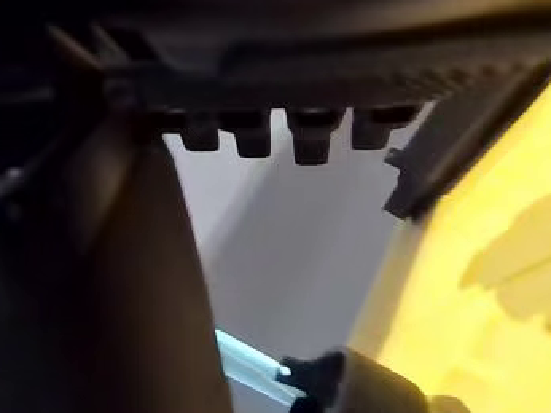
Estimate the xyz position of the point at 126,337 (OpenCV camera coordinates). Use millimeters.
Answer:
(-18, 15, 56)

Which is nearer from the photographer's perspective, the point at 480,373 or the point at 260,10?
the point at 260,10

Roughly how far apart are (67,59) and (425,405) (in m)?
0.14

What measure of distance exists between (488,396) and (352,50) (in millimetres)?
162

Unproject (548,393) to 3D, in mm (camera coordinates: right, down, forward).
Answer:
(86, 59, 162)

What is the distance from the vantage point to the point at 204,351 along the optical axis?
73 mm

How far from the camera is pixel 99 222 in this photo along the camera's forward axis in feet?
0.17

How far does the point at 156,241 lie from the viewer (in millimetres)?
62

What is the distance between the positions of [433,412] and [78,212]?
150 mm

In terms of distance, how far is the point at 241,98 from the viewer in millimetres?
65

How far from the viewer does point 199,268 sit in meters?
0.07

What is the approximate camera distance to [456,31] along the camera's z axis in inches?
2.24

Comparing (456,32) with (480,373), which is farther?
(480,373)

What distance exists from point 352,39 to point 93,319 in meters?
0.04

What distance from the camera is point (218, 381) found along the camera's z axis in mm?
78

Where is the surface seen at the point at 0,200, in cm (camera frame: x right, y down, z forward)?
(-2.6, -0.1, 4.3)

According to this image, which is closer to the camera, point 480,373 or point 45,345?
point 45,345

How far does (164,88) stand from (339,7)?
2.3 centimetres

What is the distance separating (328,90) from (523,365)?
151 mm

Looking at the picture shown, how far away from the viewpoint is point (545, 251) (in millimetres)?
203

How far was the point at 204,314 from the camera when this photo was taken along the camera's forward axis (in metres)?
0.07
